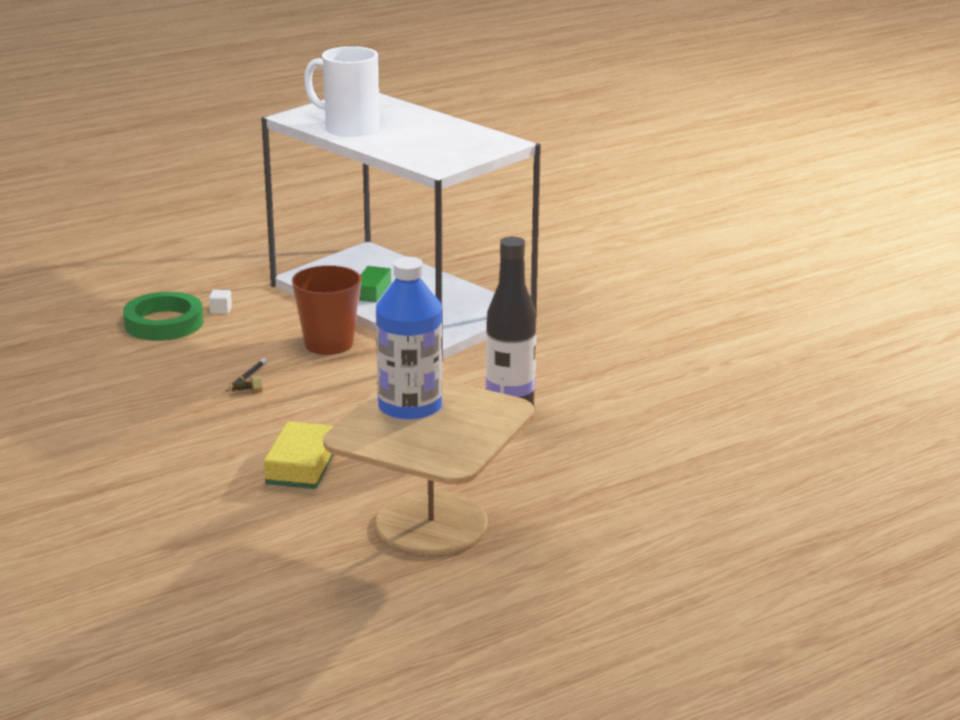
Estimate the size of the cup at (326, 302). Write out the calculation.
Physical size ≈ 12.3 cm
Opposite edges: (326, 265), (326, 354)
Apparent size = 354 - 265 = 89 px
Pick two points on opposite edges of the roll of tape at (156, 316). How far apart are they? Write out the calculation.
Physical size ≈ 10.6 cm
Opposite edges: (123, 316), (203, 316)
Apparent size = 203 - 123 = 80 px
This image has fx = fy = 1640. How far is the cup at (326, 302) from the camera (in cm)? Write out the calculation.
Depth = focal length × physical size / apparent size = 1640 × 12.3 / 89 = 226.7 cm
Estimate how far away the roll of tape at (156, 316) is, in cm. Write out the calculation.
Depth = focal length × physical size / apparent size = 1640 × 10.6 / 80 = 217.3 cm
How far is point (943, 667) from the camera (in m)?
1.573
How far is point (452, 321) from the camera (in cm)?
221.4
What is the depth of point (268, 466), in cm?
185.2
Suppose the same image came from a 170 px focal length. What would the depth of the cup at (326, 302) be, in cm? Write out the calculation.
Depth = focal length × physical size / apparent size = 170 × 12.3 / 89 = 23.5 cm
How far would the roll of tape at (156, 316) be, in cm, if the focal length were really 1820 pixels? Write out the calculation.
Depth = focal length × physical size / apparent size = 1820 × 10.6 / 80 = 241.2 cm
